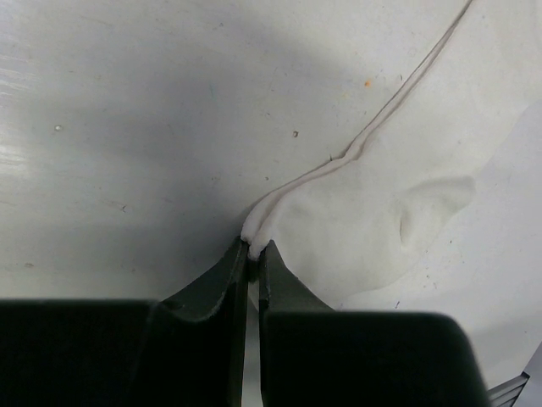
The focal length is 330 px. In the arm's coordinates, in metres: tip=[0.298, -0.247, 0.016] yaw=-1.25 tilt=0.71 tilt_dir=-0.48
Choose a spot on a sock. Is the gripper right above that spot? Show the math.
Sock: at (381, 212)
Where the gripper would land: (249, 238)
Error right in the image ≈ 0.081 m
Error up in the image ≈ -0.003 m
Image right, in the arm's axes = (cos(yaw), sin(yaw)) = (cos(-1.25), sin(-1.25)) = (0.315, -0.949)
Image up, in the arm's axes = (-sin(yaw), cos(yaw)) = (0.949, 0.315)
Move = error right × image right + error up × image up = 0.081 × (0.315, -0.949) + (-0.003) × (0.949, 0.315) = (0.023, -0.078) m
Goal = tip + move = (0.298, -0.247) + (0.023, -0.078) = (0.321, -0.325) m
Length of the move = √(0.023² + (-0.078)²) = 0.081 m
Lined up (within 0.02 m)? 0.081 ≥ 0.02, so no
